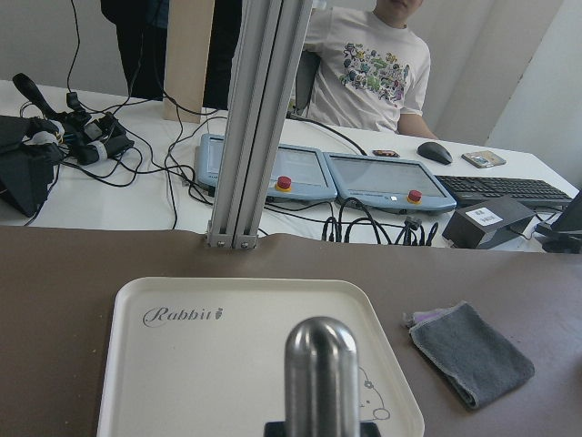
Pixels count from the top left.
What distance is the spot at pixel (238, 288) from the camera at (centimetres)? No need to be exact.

52 cm.

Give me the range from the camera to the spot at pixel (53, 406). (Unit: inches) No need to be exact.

14 in.

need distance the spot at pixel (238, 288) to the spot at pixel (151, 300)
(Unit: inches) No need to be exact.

4 in.

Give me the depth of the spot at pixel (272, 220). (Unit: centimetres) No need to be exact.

83 cm.

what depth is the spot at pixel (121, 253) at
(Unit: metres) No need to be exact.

0.53 m.

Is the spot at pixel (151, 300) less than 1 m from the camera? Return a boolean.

True

